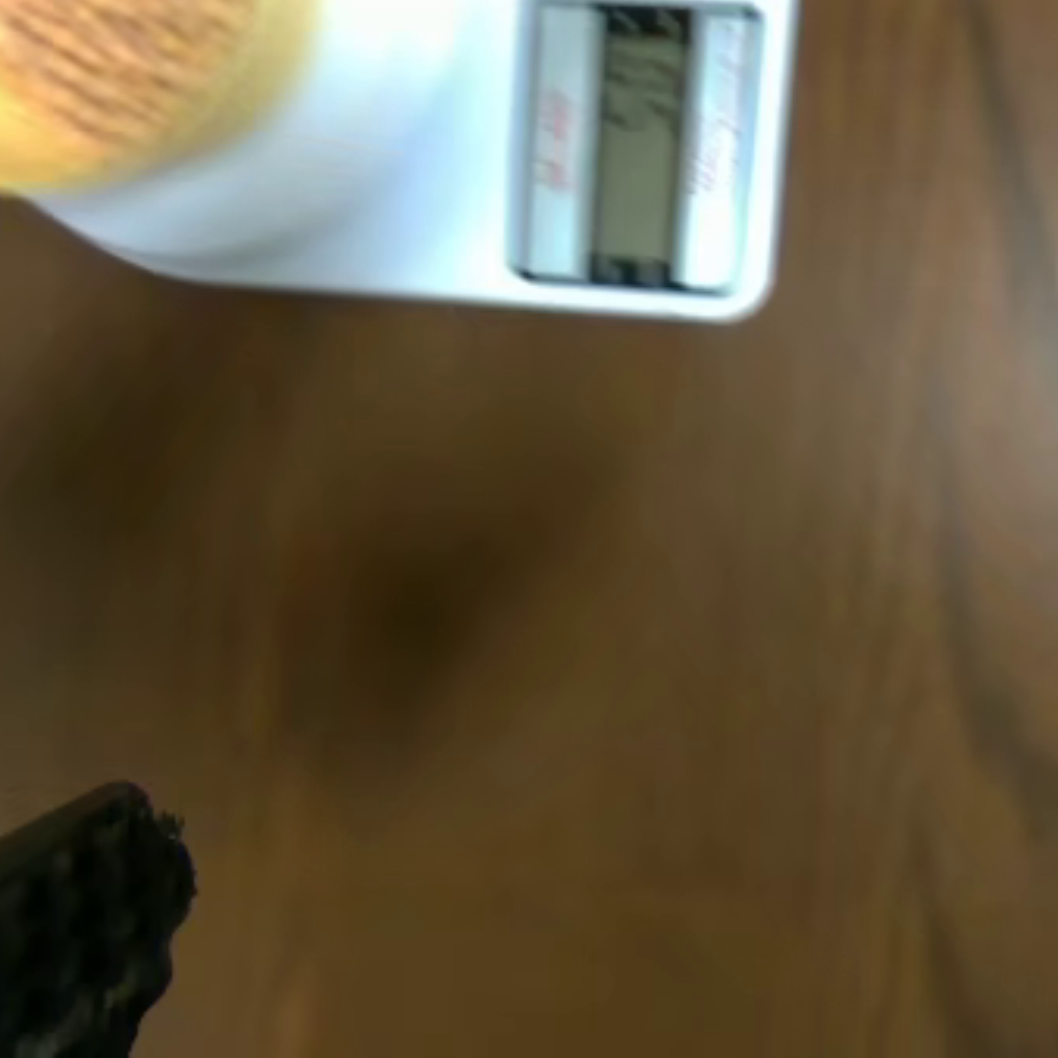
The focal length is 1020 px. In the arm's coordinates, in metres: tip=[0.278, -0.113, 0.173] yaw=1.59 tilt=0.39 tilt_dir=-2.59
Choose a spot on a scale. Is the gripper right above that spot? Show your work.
Scale: pixel (518, 148)
Going straight down, the gripper lands at: (799, 542)
Error right in the picture ≈ -0.068 m
Error up in the picture ≈ 0.099 m
Picture right, in the arm's axes = (cos(yaw), sin(yaw)) = (cos(1.59), sin(1.59)) = (-0.019, 1.000)
Picture up, in the arm's axes = (-sin(yaw), cos(yaw)) = (-1.000, -0.019)
Move = error right × picture right + error up × picture up = -0.068 × (-0.019, 1.000) + 0.099 × (-1.000, -0.019) = (-0.098, -0.070) m
New position = tip + move = (0.278, -0.113) + (-0.098, -0.070) = (0.180, -0.183) m
Length of the move = √((-0.098)² + (-0.070)²) = 0.120 m
Lined up (within 0.02 m)? 0.120 ≥ 0.02, so no
